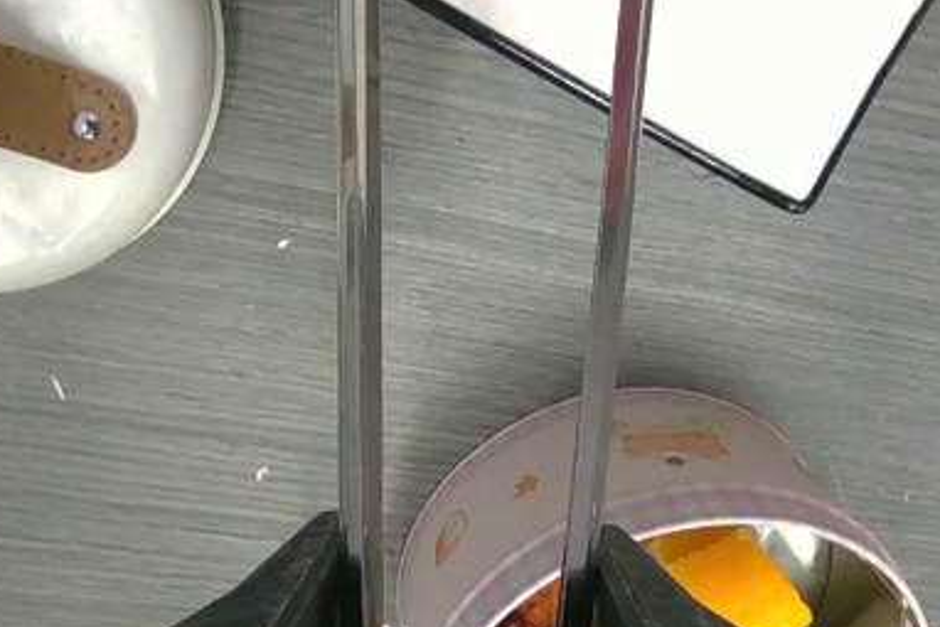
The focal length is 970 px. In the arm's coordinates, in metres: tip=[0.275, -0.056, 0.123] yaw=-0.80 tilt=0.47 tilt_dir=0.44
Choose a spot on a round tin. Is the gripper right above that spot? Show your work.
Round tin: at (697, 465)
Spot straight below the gripper: (397, 309)
Gap right in the image ≈ 0.068 m
Gap up in the image ≈ -0.027 m
Image right, in the arm's axes = (cos(yaw), sin(yaw)) = (cos(-0.80), sin(-0.80)) = (0.697, -0.717)
Image up, in the arm's axes = (-sin(yaw), cos(yaw)) = (0.717, 0.697)
Move = gap right × image right + gap up × image up = 0.068 × (0.697, -0.717) + (-0.027) × (0.717, 0.697) = (0.028, -0.068) m
Goal = tip + move = (0.275, -0.056) + (0.028, -0.068) = (0.303, -0.124) m
Distance to move = √(0.028² + (-0.068)²) = 0.074 m
Lined up (within 0.02 m)? 0.074 ≥ 0.02, so no
